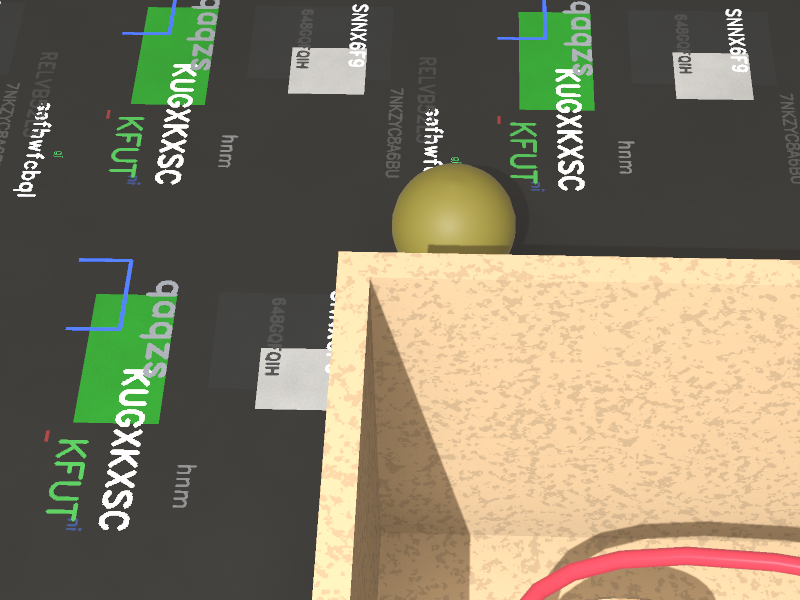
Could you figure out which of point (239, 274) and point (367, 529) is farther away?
point (239, 274)
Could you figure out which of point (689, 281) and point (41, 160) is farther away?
point (41, 160)
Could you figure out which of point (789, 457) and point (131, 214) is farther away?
point (131, 214)
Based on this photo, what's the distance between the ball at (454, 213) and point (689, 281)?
roughly 196 mm
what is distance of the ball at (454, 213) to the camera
roughly 801 mm
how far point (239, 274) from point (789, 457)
roughly 280 mm
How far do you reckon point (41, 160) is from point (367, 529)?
roughly 339 mm
